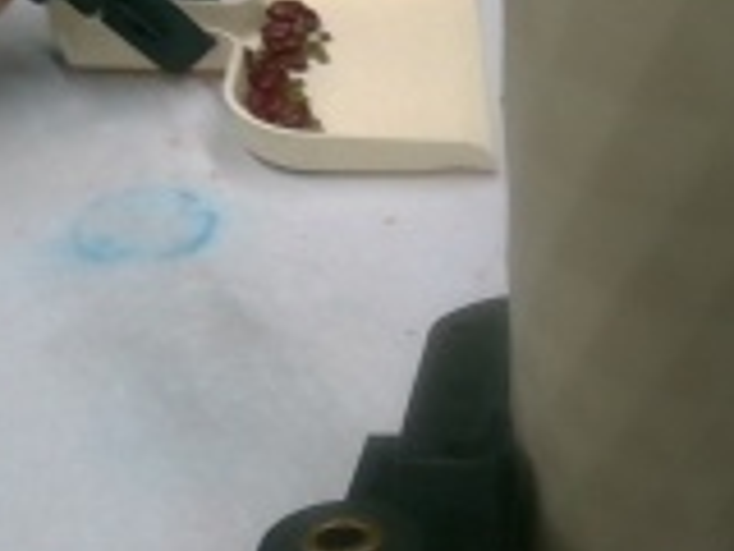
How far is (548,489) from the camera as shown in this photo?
8.1 cm

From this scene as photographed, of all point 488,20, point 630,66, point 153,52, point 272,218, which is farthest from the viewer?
point 488,20

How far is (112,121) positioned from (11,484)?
183mm

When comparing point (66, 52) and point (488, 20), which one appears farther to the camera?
point (488, 20)

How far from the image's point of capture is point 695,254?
0.206 feet

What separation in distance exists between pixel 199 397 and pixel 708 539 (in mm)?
242

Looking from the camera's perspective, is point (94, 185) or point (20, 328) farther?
point (94, 185)

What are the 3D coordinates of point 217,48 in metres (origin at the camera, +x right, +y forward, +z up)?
(-0.060, 0.449, 0.096)

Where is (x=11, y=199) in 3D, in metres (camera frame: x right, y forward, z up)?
(-0.124, 0.387, 0.026)

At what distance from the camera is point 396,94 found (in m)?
0.435

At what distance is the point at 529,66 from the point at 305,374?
25.3cm

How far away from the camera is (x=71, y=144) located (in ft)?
1.359

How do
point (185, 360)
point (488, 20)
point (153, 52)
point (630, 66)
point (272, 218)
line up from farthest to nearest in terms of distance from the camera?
point (488, 20)
point (153, 52)
point (272, 218)
point (185, 360)
point (630, 66)

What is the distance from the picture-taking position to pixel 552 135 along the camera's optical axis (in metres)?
0.064

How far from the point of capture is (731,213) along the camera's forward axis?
6.1 centimetres

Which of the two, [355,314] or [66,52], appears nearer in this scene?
[355,314]

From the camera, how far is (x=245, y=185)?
0.389 m

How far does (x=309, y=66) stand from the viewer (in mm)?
449

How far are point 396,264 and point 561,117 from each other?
11.33 inches

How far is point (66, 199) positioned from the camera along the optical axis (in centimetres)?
38.6

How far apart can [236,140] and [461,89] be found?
0.324ft

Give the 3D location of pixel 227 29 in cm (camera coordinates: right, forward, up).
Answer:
(-5.7, 45.4, 10.5)
